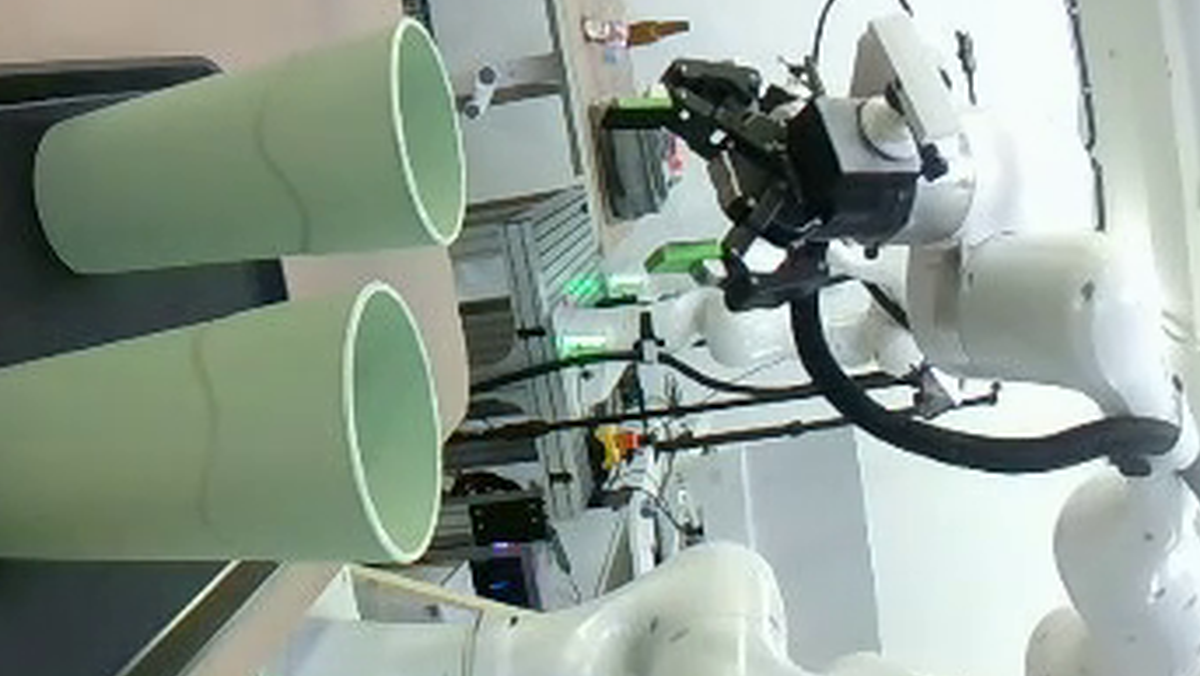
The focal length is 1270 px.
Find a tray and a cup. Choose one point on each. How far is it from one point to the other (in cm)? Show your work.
Tray: pixel (54, 653), depth ≈ 46.0 cm
Cup: pixel (323, 152), depth ≈ 42.2 cm
Offset across the image ≈ 20.9 cm
Depth offset = 46.0 - 42.2 = 3.8 cm
Total distance = √(offset across the image² + depth offset²) = √(20.9² + 3.8²) = 21.2 cm
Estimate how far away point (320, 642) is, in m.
1.000
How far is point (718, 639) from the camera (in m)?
0.864
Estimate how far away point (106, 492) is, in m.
0.373
